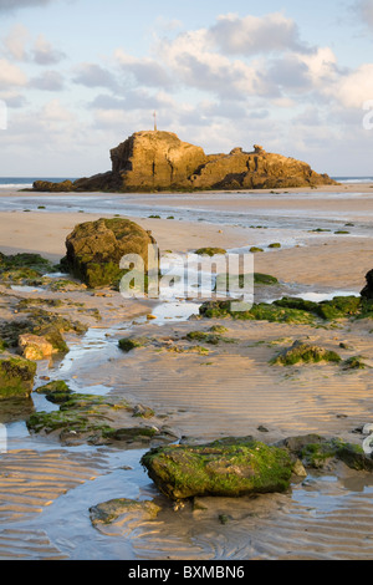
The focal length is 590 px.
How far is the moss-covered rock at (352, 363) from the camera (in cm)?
737.1
